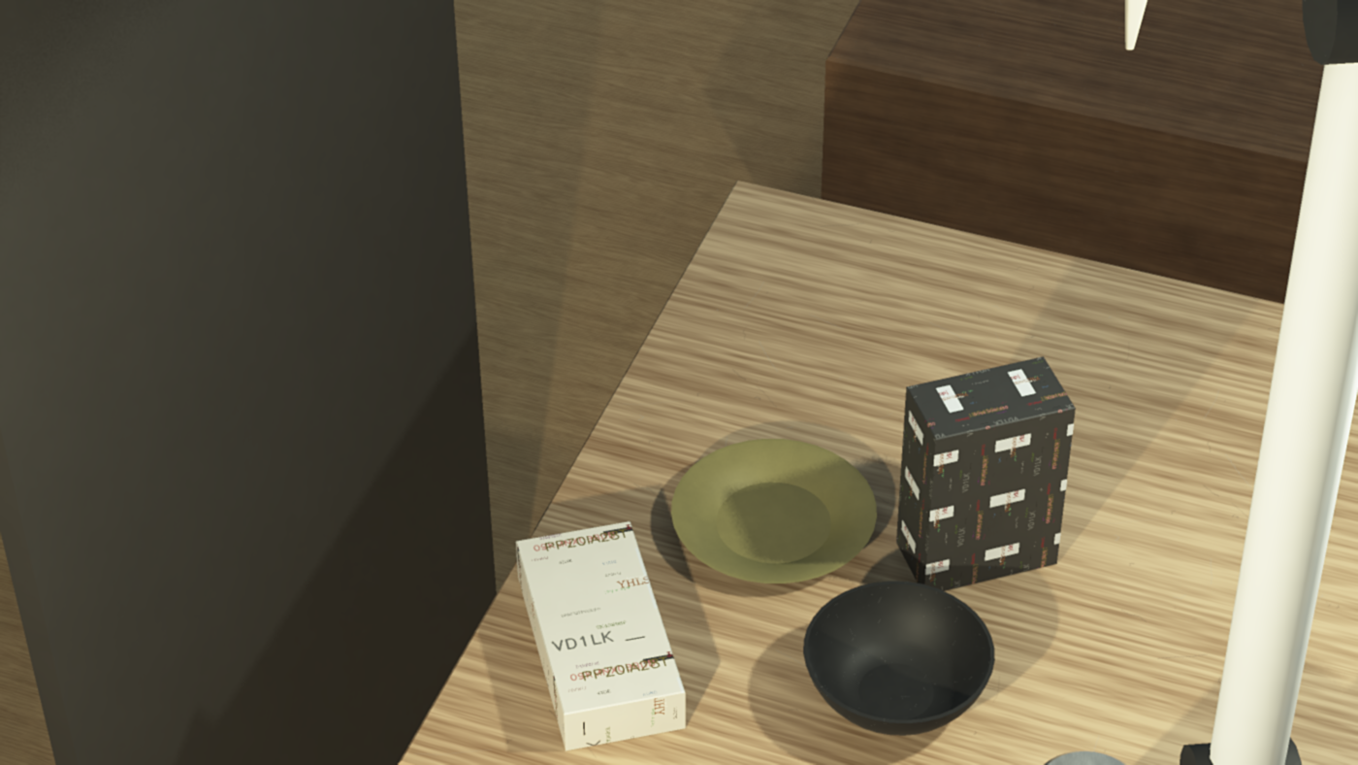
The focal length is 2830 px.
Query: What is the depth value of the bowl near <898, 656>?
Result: 202 cm
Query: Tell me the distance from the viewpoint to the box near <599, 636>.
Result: 199 cm
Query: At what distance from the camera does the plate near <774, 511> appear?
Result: 213 cm
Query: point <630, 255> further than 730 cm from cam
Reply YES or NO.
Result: NO
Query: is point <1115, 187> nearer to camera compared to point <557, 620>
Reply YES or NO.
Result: NO
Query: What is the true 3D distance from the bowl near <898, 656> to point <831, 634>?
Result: 5 cm
